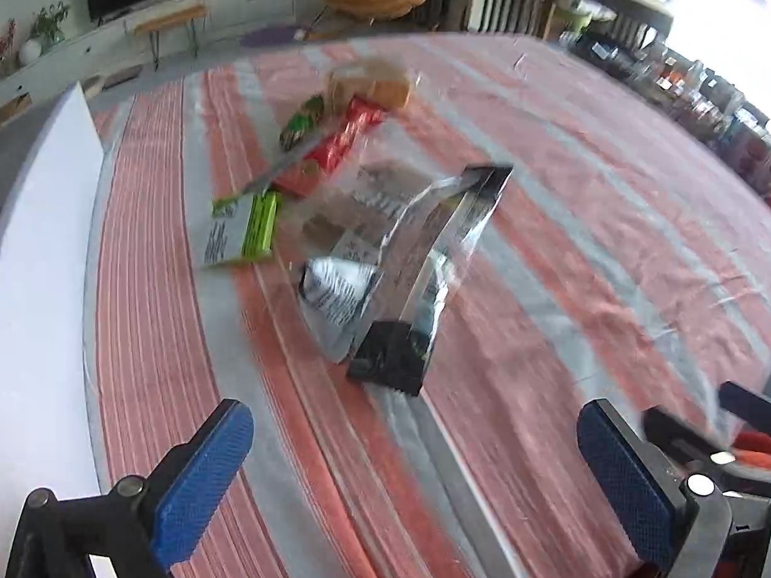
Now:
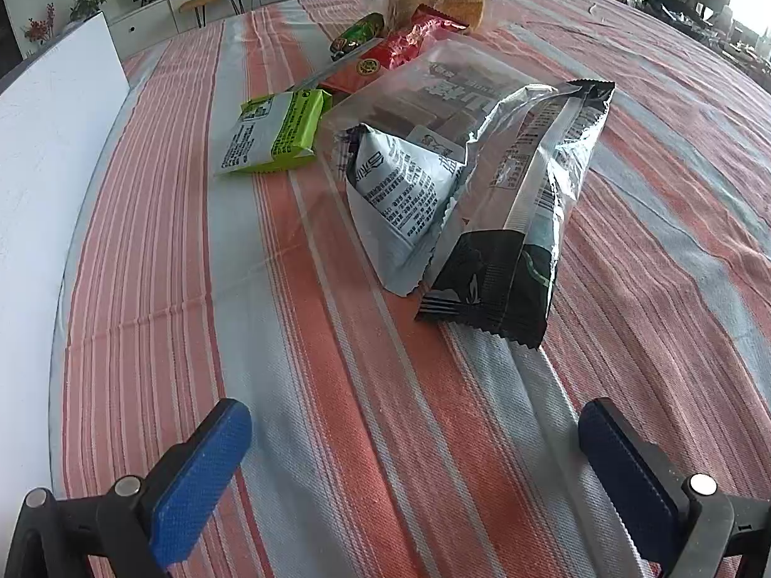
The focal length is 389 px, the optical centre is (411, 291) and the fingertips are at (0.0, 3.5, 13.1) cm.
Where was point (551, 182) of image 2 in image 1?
[435, 281]
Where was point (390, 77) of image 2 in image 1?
[326, 183]
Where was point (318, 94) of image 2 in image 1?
[272, 199]
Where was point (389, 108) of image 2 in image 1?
[326, 213]
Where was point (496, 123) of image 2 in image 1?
[404, 225]
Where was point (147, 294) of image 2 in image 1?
[160, 361]
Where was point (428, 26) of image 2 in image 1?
[359, 121]
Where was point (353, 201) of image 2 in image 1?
[302, 303]
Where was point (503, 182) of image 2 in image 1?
[402, 281]
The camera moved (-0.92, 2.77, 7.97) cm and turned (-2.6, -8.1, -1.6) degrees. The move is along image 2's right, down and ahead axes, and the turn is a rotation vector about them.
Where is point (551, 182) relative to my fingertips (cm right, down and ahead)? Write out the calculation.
Match in image 1: (435, 281)
Lens distortion: too large to triangulate
Depth by eye ≈ 14.6 cm
Right of the camera ≈ 5.7 cm
Down from the camera ≈ -4.4 cm
From the fingertips = (right, down, depth) − fingertips = (5.7, -4.4, 14.6) − (0.0, 3.5, 13.1) = (5.7, -7.9, 1.5) cm
Between the fingers? no
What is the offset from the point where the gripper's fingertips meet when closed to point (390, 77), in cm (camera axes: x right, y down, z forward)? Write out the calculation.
Match in image 1: (326, 183)
Lens distortion: too large to triangulate
Depth by eye ≈ 19.1 cm
Right of the camera ≈ -1.2 cm
Down from the camera ≈ -11.8 cm
From the fingertips = (right, down, depth) − fingertips = (-1.2, -11.8, 19.1) − (0.0, 3.5, 13.1) = (-1.2, -15.3, 6.0) cm
Between the fingers? no
